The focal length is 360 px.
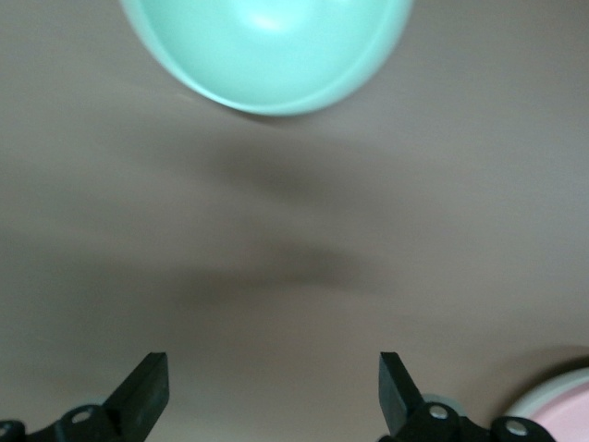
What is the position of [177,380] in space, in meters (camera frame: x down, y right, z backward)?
(0.136, -0.100, -0.303)

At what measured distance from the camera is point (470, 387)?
31.7 centimetres

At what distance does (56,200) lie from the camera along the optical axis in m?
0.252

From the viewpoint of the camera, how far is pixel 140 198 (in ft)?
0.833

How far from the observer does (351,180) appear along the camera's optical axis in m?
0.255

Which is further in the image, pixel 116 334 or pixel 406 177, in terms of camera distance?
pixel 116 334

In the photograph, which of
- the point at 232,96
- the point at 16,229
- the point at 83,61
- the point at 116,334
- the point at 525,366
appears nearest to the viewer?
the point at 232,96

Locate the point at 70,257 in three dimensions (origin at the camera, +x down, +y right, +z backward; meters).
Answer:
(0.027, -0.166, -0.265)

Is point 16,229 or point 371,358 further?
point 371,358

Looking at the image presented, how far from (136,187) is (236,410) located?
0.211 meters

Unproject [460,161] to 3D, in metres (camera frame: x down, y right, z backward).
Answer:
(-0.042, 0.118, -0.254)

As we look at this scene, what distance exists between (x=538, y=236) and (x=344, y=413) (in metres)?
0.223

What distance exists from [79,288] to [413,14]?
304mm

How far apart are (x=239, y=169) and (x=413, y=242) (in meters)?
0.141

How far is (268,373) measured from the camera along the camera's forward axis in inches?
11.99

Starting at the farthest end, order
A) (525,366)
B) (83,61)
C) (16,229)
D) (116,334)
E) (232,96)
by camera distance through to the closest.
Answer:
(525,366) → (116,334) → (16,229) → (83,61) → (232,96)

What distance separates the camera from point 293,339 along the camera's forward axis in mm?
295

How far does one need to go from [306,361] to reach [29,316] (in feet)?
0.734

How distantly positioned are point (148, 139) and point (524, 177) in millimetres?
268

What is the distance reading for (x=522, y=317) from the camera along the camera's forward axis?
29.6cm

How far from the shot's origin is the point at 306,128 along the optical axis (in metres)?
0.243

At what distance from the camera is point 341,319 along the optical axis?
0.290 meters

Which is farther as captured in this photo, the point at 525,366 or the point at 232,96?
the point at 525,366
